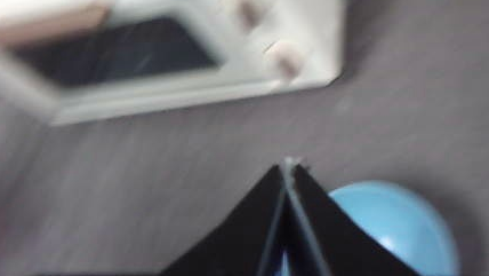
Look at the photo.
How would the gripper need to translate, in its own coordinates, for its tips to touch the bowl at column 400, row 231, in inches? No need to be exact.
=> Right by 3 in, down by 7 in and forward by 8 in
